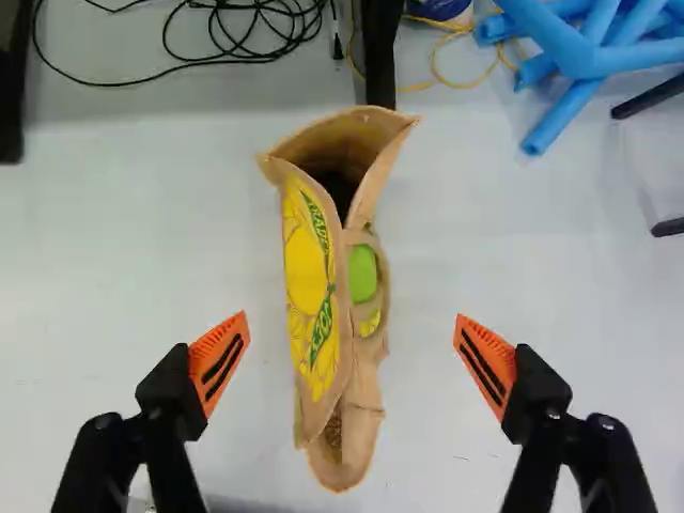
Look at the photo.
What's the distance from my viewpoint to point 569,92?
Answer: 60.1 cm.
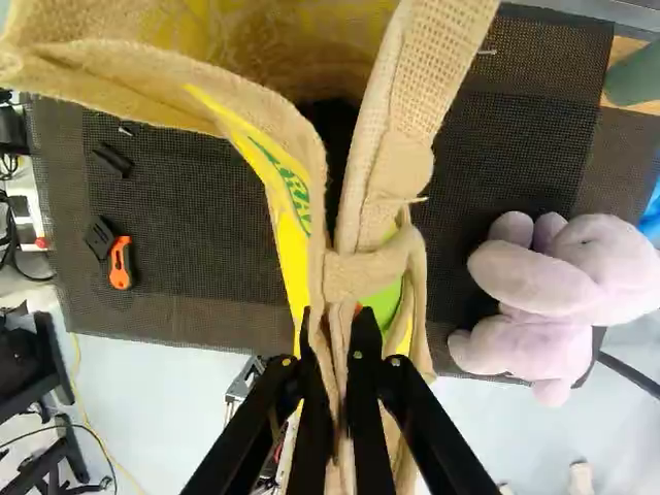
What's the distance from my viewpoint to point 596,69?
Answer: 34.9 cm.
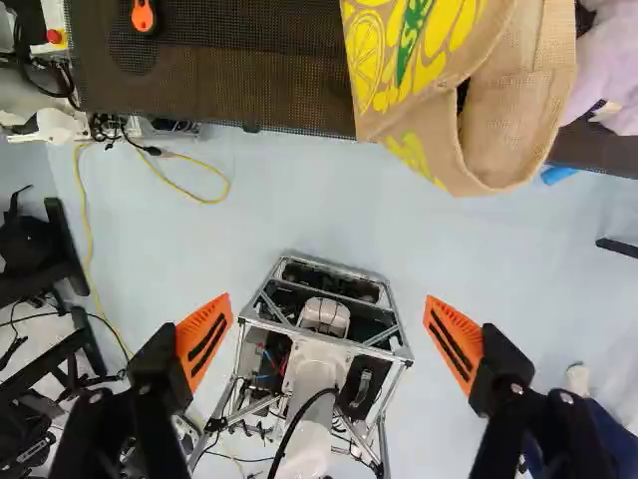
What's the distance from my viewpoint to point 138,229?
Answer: 126.4 cm.
